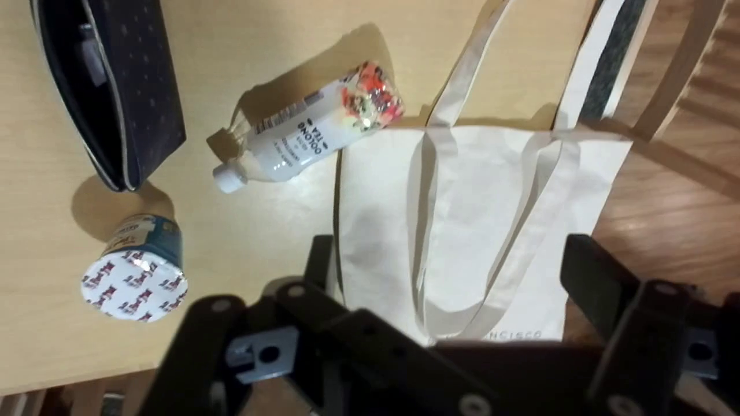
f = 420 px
Say the depth of the surface at <408, 268>. Give it in centimetres.
57.8cm.
Under 17cm from the camera, the bottle seen at <312, 130>?
Nope.
How far is the surface at <469, 284> to the white tote bag seen at <376, 214>? Give it in centimetres.
17.2cm.
Which has more distance from the camera: the surface at <62, 149> or the white tote bag seen at <376, 214>?
The white tote bag seen at <376, 214>.
Let me know how far beyond the surface at <147, 77> the surface at <469, 284> sits along the viewing direction. Give it in centimetres.
24.1cm.
hey which is further back, the surface at <517, 210> or the surface at <193, 83>
The surface at <517, 210>.
Along the viewing direction, how far away is the surface at <26, 177>? Give it in centimetres.
43.4cm.
How distant is the surface at <147, 77> from the bottle seen at <312, 130>? Give it in centimetres.
14.6cm.
